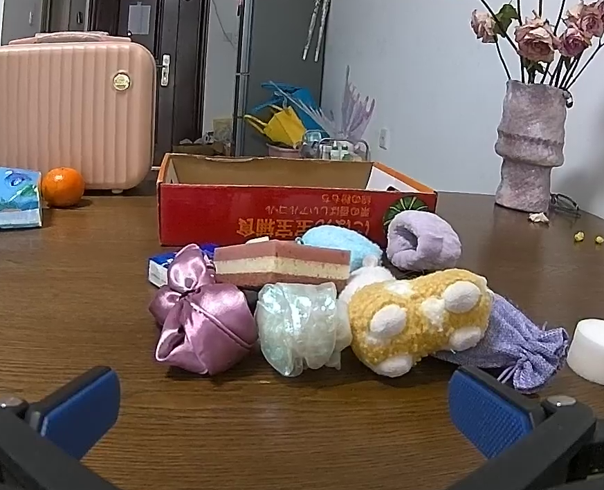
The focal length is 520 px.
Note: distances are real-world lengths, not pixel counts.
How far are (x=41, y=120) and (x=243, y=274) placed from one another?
507 millimetres

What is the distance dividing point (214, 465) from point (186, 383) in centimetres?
7.9

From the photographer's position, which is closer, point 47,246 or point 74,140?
point 47,246

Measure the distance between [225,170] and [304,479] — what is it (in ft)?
1.909

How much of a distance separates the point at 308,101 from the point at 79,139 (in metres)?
2.363

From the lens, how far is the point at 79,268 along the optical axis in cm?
47.4

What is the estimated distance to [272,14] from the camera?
10.087 ft

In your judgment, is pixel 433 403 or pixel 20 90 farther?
pixel 20 90

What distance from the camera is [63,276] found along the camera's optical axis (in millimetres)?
451

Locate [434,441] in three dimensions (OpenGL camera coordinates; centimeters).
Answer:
(7.5, -11.2, -27.3)

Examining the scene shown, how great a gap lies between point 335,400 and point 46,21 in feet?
13.297

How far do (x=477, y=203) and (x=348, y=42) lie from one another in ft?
6.864

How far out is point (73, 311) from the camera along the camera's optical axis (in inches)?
15.24

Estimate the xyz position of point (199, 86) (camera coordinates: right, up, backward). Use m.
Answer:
(-0.979, 1.532, -4.764)

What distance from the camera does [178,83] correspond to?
471.1cm

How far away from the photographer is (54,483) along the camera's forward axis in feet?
0.213

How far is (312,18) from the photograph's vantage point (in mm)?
3128

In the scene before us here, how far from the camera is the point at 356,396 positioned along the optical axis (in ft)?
1.033

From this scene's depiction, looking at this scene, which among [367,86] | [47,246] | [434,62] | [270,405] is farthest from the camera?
[367,86]

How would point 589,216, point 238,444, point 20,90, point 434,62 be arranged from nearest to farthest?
point 238,444 → point 20,90 → point 589,216 → point 434,62

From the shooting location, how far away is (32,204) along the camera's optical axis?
0.564m

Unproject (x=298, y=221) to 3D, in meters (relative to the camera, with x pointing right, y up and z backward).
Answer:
(-0.004, 0.026, -0.575)

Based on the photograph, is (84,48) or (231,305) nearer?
(231,305)
